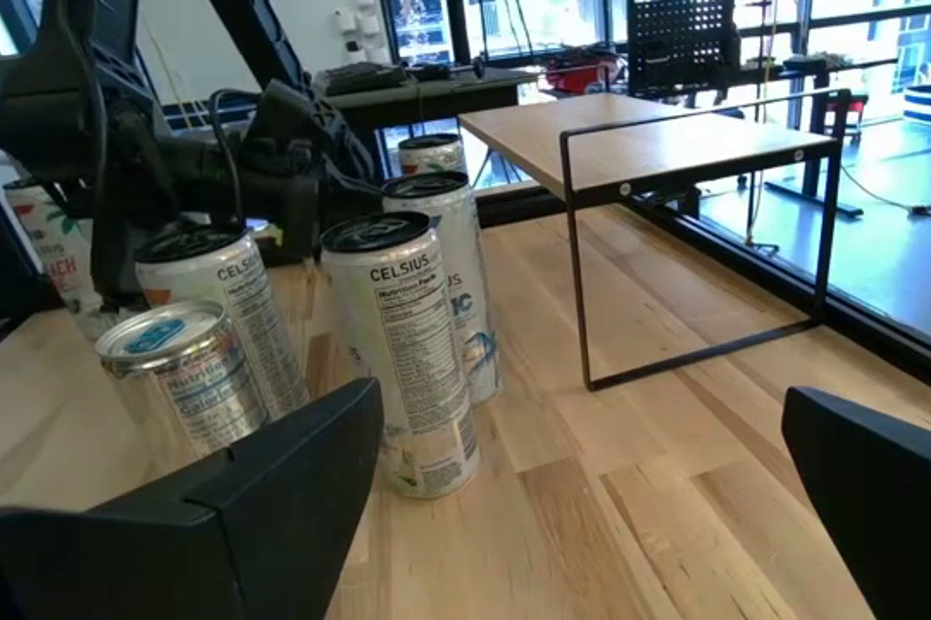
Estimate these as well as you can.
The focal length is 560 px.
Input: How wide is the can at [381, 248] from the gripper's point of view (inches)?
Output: Roughly 2.1 in
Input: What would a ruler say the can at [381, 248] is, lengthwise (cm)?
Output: Roughly 16.0 cm
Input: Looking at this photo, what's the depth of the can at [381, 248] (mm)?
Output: Roughly 253 mm
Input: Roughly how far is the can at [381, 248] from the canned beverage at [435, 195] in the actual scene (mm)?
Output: Roughly 84 mm
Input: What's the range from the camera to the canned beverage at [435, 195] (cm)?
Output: Roughly 32.7 cm
